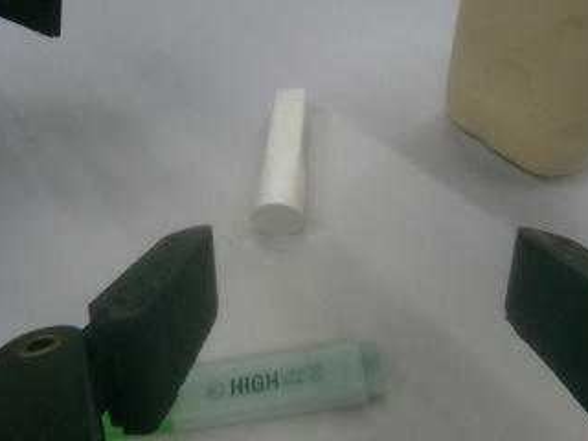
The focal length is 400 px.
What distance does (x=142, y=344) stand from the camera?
6.6 centimetres

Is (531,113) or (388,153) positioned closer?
(531,113)

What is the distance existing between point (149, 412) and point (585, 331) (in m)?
0.080

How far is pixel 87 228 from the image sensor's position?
8.99 inches

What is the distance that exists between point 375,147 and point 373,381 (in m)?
0.131

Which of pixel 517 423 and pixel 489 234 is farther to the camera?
pixel 489 234

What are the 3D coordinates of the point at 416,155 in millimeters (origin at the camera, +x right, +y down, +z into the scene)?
(69, -37, 220)

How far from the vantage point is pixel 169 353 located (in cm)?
7.5

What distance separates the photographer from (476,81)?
0.188 metres

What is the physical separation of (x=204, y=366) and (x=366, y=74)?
20.4cm

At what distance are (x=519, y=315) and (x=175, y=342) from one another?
0.076 metres

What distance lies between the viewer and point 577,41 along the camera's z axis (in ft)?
0.450

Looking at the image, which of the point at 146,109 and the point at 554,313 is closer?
the point at 554,313

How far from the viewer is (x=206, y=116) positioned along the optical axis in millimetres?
265

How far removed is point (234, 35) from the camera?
311 mm

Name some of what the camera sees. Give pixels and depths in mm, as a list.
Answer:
- green highlighter (291, 381): 152 mm

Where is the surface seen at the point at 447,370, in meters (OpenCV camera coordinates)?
(0.062, 0.061, 0.158)

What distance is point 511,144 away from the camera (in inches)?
7.64
